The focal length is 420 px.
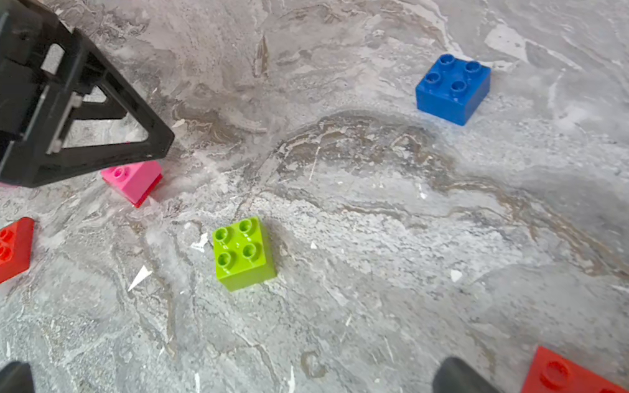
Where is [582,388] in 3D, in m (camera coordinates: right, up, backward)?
(0.099, -0.067, -0.192)

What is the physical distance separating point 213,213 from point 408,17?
0.22 meters

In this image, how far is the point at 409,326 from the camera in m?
0.23

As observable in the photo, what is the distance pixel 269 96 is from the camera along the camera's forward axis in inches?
13.60

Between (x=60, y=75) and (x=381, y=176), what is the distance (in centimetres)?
19.6

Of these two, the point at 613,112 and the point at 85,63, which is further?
the point at 613,112

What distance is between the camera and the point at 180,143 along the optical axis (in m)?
0.34

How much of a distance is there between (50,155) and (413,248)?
0.20m

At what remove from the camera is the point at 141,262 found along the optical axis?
0.29 m

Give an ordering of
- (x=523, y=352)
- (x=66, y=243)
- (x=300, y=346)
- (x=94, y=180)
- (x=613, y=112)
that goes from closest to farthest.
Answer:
1. (x=523, y=352)
2. (x=300, y=346)
3. (x=613, y=112)
4. (x=66, y=243)
5. (x=94, y=180)

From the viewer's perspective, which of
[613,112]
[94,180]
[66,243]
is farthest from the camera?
[94,180]

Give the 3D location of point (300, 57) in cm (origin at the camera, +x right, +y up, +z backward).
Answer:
(-1.4, 11.5, -36.0)

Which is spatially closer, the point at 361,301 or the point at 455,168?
the point at 361,301

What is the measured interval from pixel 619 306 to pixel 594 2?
19.5 cm

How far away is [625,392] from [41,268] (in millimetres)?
361

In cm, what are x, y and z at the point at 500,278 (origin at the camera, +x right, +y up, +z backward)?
(9.0, -3.7, -23.6)

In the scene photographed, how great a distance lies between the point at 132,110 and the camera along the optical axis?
0.22 metres

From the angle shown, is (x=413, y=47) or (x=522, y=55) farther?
(x=413, y=47)

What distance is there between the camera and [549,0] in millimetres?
317

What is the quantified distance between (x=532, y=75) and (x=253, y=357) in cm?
23.8

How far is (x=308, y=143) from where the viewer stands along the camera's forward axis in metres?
0.31

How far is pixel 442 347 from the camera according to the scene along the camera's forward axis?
227mm

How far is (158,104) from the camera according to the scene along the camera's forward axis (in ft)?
1.25
